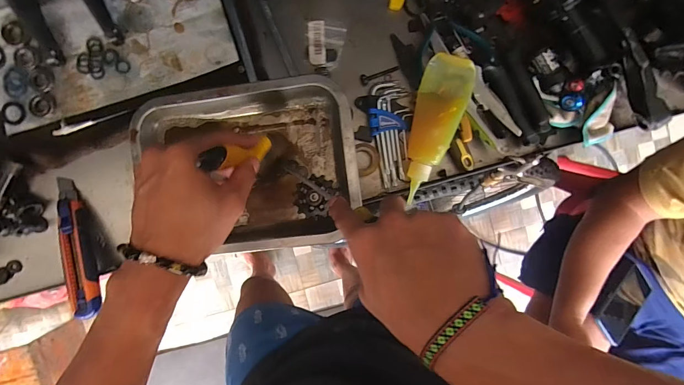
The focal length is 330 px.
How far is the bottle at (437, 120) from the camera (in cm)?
40.4
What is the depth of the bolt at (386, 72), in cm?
42.4
